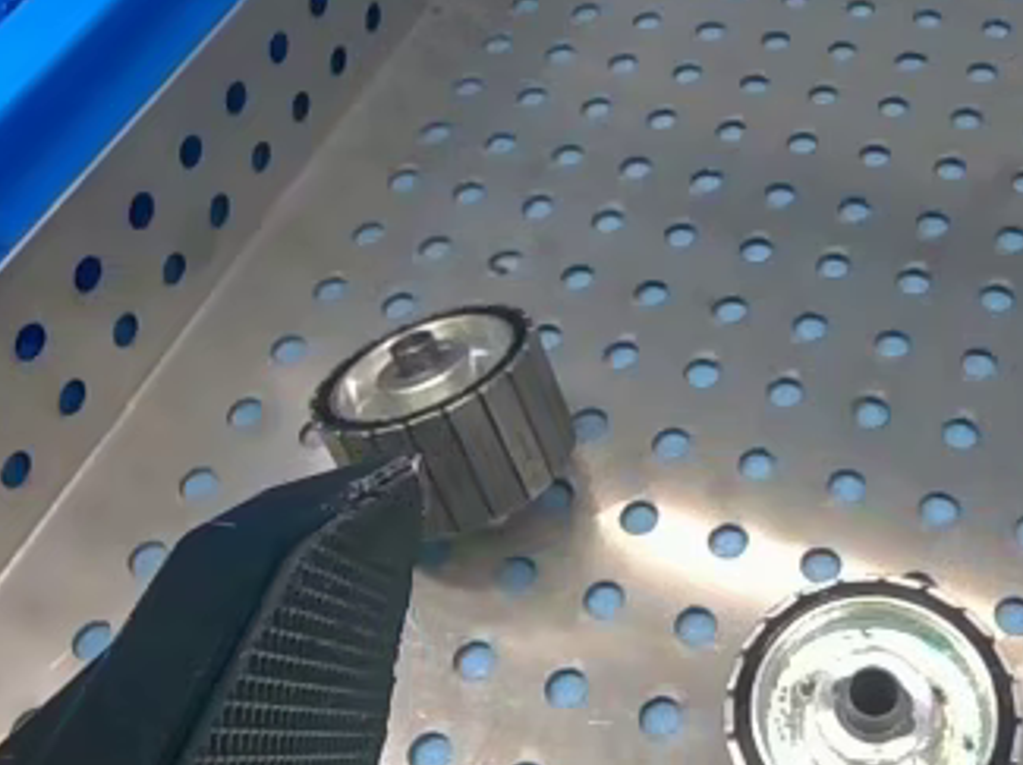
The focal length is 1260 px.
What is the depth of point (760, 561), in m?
0.22
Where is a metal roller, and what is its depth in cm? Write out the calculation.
Position in the image: (457, 388)
Edges: (401, 328), (497, 520)
Size in the image = sqrt((497 - 401)^2 + (520 - 328)^2) = 215 px
Physical size: about 3.8 cm
Distance from the camera = focal length * physical size / size in the image = 1260 * 3.8 / 215 = 22.3 cm
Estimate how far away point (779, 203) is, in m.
0.28
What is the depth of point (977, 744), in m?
0.17
